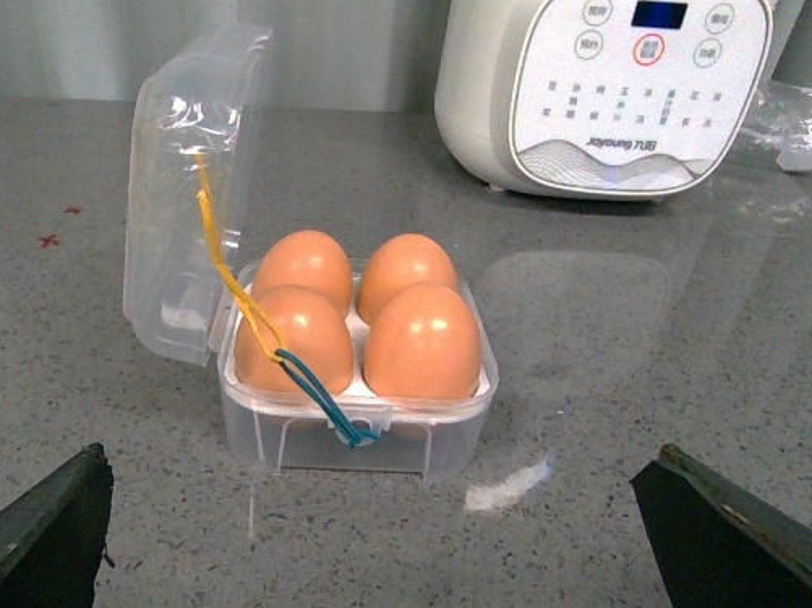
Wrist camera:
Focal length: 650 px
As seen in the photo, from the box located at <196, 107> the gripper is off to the right.
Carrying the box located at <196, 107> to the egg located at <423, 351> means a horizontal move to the right in the frame.
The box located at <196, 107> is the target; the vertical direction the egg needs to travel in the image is up.
